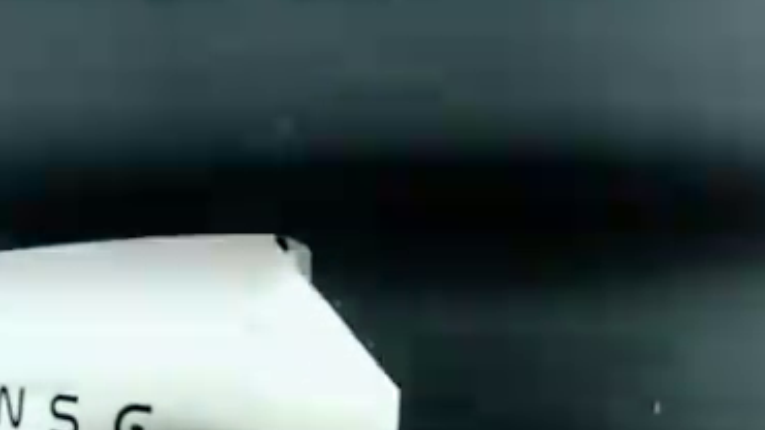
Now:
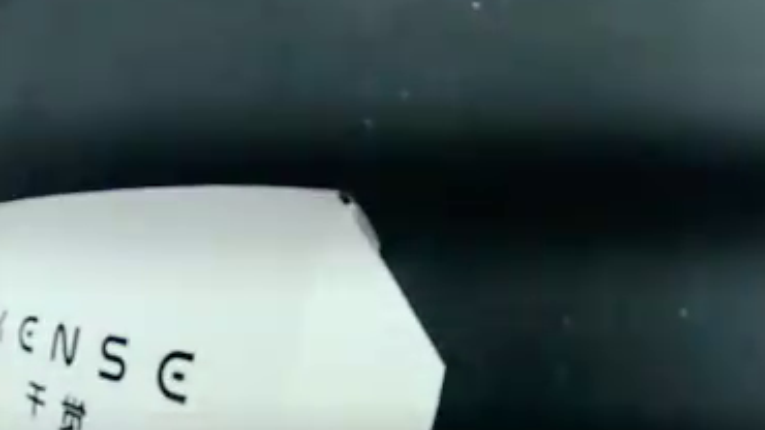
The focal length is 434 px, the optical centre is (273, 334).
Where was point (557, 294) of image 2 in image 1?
[504, 312]
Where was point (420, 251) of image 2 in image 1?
[364, 280]
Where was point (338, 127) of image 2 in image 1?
[261, 143]
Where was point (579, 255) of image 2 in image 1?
[527, 270]
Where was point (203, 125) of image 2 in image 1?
[112, 148]
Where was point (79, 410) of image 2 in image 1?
moved
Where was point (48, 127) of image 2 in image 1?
out of view
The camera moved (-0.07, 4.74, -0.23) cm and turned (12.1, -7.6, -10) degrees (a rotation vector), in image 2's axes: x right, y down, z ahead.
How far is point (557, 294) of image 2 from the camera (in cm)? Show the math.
Match in image 1: (504, 312)
Lens distortion: too large to triangulate
Estimated depth ≈ 12.0 cm
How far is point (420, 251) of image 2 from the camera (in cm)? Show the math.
Match in image 1: (364, 280)
Lens distortion: too large to triangulate
Estimated depth ≈ 14.0 cm
